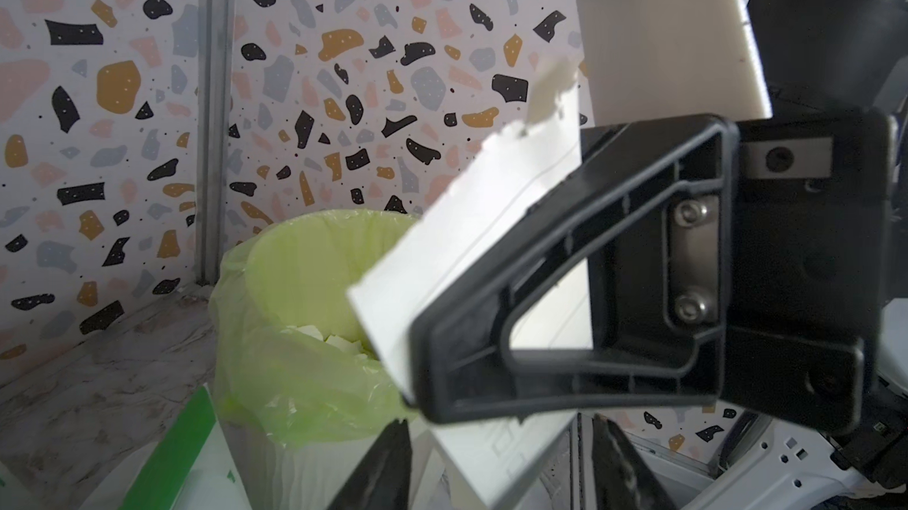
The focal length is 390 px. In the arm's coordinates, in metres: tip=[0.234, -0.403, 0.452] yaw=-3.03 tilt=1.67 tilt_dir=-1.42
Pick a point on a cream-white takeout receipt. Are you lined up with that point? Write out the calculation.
Cream-white takeout receipt: at (485, 218)
Going straight down, the gripper lands at: (504, 440)
Gap right in the picture ≈ -0.020 m
Gap up in the picture ≈ -0.014 m (measured parallel to the ground, though from here the point appears above the landing spot)
Picture right, in the arm's axes = (cos(yaw), sin(yaw)) = (cos(-3.03), sin(-3.03)) = (-0.994, -0.111)
Picture up, in the arm's axes = (-sin(yaw), cos(yaw)) = (0.111, -0.994)
Move = gap right × picture right + gap up × picture up = -0.020 × (-0.994, -0.111) + (-0.014) × (0.111, -0.994) = (0.018, 0.016) m
Goal = tip + move = (0.234, -0.403) + (0.018, 0.016) = (0.252, -0.387) m
Distance to move = √(0.018² + 0.016²) = 0.024 m
Lined up (within 0.02 m)? 0.024 ≥ 0.02, so no
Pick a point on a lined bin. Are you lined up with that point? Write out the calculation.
Lined bin: at (292, 278)
Going straight down, the gripper lands at: (504, 440)
Gap right in the picture ≈ -0.190 m
Gap up in the picture ≈ 0.313 m
Picture right, in the arm's axes = (cos(yaw), sin(yaw)) = (cos(-3.03), sin(-3.03)) = (-0.994, -0.111)
Picture up, in the arm's axes = (-sin(yaw), cos(yaw)) = (0.111, -0.994)
Move = gap right × picture right + gap up × picture up = -0.190 × (-0.994, -0.111) + 0.313 × (0.111, -0.994) = (0.224, -0.290) m
Goal = tip + move = (0.234, -0.403) + (0.224, -0.290) = (0.458, -0.693) m
Distance to move = √(0.224² + (-0.290)²) = 0.366 m
Lined up (within 0.02 m)? 0.366 ≥ 0.02, so no
